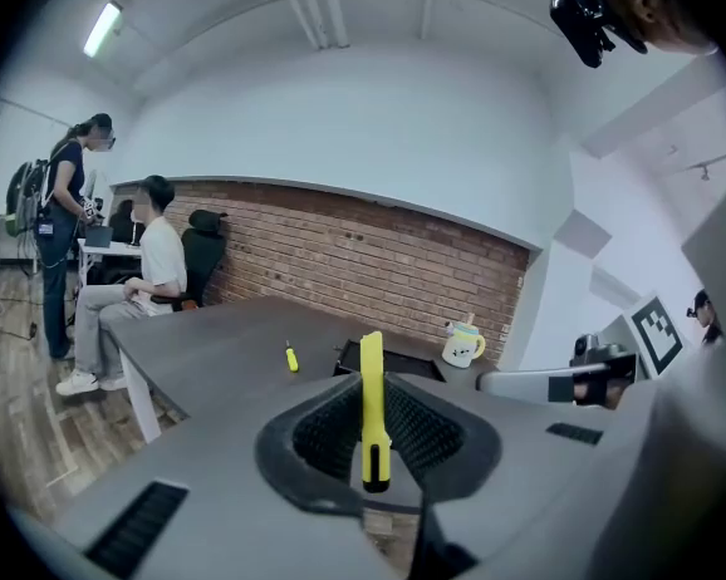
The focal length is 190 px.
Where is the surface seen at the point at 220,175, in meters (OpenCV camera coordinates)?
(-1.004, -0.791, 1.015)

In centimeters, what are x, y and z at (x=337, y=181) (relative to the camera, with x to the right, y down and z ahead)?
(-14.2, -58.6, 92.8)

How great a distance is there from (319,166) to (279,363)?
3.313ft

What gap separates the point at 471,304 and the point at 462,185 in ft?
2.206

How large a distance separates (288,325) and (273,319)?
2.71 inches

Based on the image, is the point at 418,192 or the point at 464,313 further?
the point at 464,313

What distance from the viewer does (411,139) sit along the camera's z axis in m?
0.857

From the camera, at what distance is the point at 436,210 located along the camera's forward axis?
883 mm

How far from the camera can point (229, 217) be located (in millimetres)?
1153

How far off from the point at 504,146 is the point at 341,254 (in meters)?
1.200

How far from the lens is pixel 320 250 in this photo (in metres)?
1.088

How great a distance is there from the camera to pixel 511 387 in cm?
11.7

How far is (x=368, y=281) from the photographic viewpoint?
3.501 ft

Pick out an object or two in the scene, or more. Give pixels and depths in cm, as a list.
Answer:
- yellow utility knife (371,407): 10.7 cm

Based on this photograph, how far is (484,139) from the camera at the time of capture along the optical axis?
799mm

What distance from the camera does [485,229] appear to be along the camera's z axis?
888mm

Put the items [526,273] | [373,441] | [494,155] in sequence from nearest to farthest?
[373,441] < [494,155] < [526,273]

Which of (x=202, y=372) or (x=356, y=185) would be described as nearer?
(x=202, y=372)
